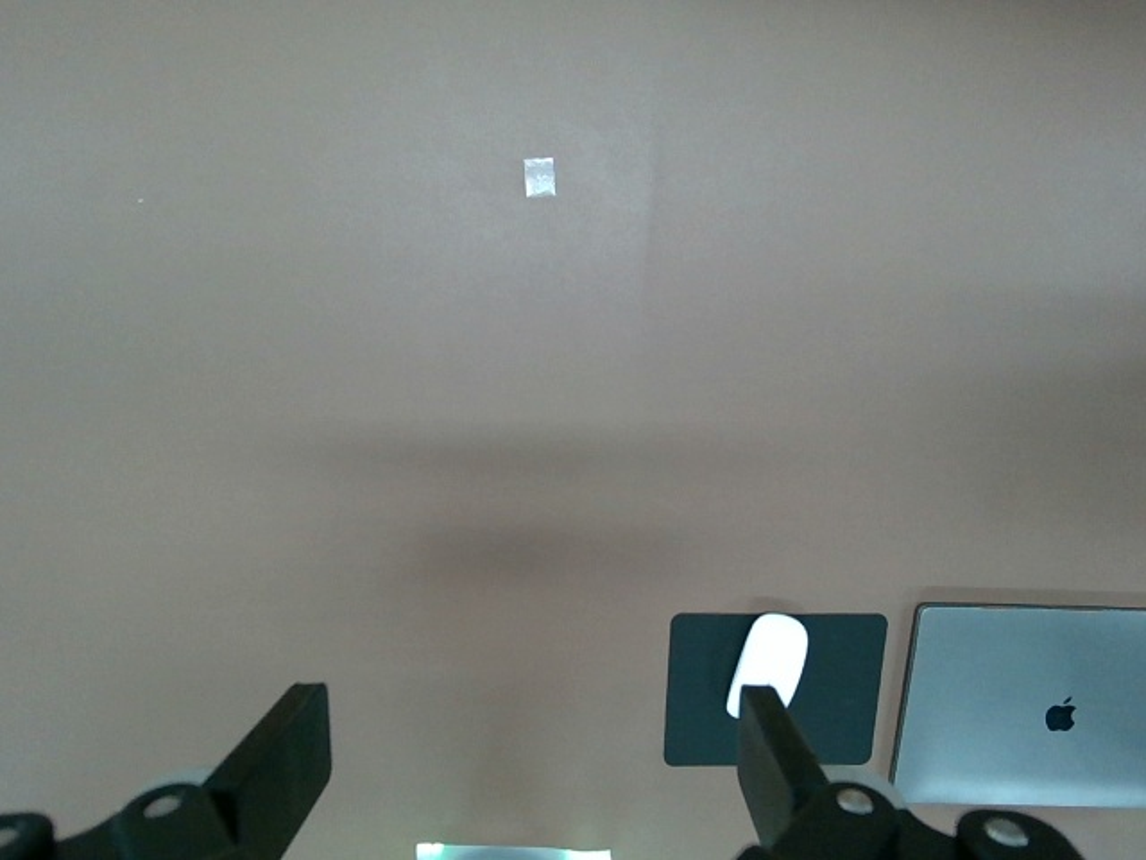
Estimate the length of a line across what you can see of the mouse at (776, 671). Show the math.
Actual span ≈ 6.1 cm
Edge pixels: (740, 659), (800, 679)
Span in the image = √((800 - 740)² + (679 - 659)²) = 63 px
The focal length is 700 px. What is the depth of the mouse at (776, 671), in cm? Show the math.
Distance from the camera = focal length · actual span / span in the image = 700 · 6.1 / 63 = 67.8 cm
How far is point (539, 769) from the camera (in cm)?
68.3
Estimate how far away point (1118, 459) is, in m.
0.63
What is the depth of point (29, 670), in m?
0.65
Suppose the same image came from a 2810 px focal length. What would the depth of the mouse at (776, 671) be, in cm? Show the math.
Distance from the camera = focal length · actual span / span in the image = 2810 · 6.1 / 63 = 272.1 cm
